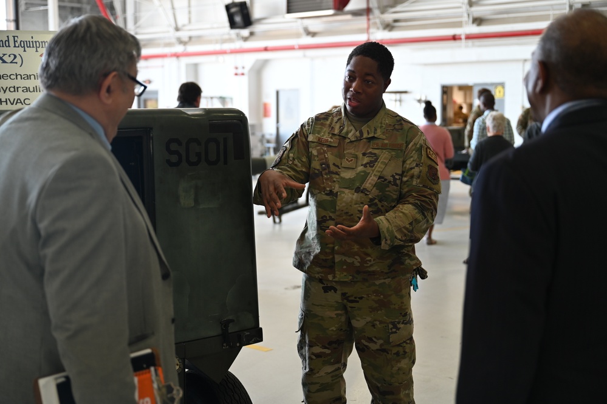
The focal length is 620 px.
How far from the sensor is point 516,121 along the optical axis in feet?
45.1

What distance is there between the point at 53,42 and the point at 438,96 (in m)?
14.2

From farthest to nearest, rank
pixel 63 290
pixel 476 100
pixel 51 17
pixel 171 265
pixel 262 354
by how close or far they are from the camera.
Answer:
pixel 476 100, pixel 51 17, pixel 262 354, pixel 171 265, pixel 63 290

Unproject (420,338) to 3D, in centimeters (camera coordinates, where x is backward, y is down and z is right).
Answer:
(-438, 96, 82)

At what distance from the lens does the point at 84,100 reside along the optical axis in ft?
4.42

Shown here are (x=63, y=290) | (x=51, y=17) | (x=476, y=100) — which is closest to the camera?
(x=63, y=290)

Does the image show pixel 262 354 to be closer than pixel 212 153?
No

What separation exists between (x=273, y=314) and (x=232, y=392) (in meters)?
2.47

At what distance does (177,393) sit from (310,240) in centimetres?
110

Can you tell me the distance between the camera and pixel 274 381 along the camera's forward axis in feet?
12.0

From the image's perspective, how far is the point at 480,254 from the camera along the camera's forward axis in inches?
49.4

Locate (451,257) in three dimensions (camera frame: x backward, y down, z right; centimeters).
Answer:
(-686, 62, 164)

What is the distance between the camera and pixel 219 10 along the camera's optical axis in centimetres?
1692

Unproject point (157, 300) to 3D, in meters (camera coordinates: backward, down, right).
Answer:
(-1.42, 0.23, -0.34)

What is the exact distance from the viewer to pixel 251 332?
2.36 meters

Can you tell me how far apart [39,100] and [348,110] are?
4.37ft

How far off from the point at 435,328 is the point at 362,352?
2.32 meters

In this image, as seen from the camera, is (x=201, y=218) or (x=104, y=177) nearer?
(x=104, y=177)

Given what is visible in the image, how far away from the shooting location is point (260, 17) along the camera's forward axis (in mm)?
16250

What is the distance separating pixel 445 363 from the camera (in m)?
3.91

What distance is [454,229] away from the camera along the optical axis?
8594mm

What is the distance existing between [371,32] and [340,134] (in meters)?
13.0
